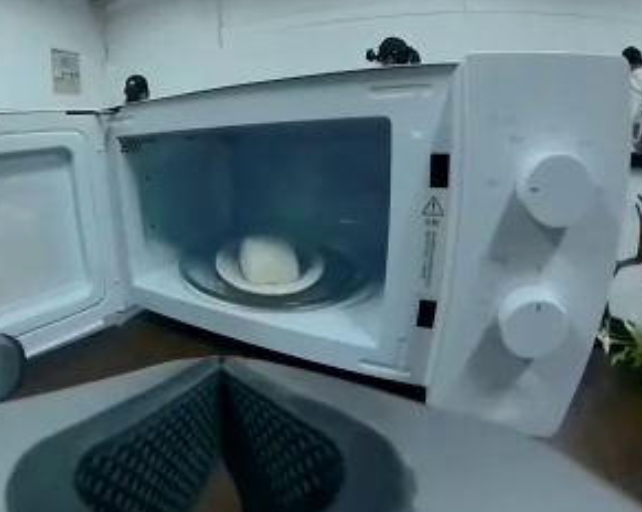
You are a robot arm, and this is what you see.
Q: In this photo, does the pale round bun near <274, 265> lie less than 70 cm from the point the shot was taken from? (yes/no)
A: Yes.
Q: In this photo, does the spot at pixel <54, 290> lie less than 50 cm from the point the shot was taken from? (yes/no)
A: Yes.
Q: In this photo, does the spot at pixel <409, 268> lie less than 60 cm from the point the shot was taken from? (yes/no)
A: Yes.
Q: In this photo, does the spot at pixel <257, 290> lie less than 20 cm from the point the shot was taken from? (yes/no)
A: No.
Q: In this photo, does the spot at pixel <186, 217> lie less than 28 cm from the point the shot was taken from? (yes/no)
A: No.
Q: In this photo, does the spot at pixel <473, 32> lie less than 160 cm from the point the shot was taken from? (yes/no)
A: No.
